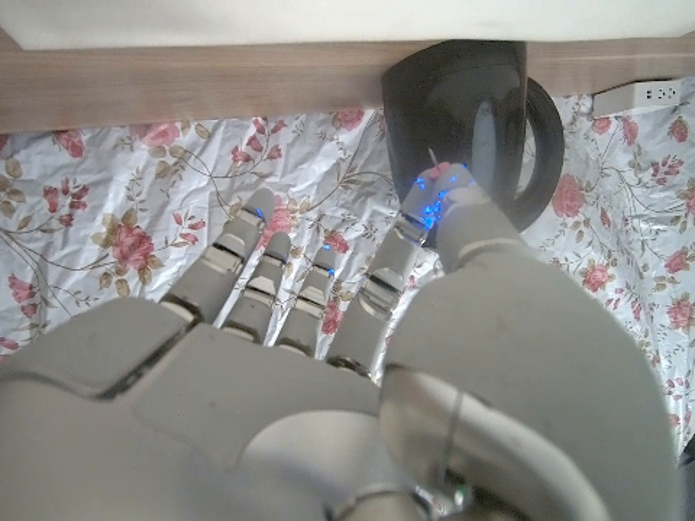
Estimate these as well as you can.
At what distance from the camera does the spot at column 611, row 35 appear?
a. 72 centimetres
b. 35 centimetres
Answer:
b.
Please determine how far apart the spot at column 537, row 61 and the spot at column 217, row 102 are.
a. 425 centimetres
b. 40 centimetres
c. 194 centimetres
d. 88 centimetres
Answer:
b.
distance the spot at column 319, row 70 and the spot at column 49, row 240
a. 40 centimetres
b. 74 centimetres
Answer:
a.
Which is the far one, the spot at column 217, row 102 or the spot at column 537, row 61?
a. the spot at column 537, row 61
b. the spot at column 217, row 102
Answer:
a.
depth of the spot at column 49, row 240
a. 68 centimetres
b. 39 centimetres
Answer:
b.
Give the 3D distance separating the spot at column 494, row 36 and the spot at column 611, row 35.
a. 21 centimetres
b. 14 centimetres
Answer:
b.
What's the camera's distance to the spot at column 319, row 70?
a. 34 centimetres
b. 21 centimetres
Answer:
a.
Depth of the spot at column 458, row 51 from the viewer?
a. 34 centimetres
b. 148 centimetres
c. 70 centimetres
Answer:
a.
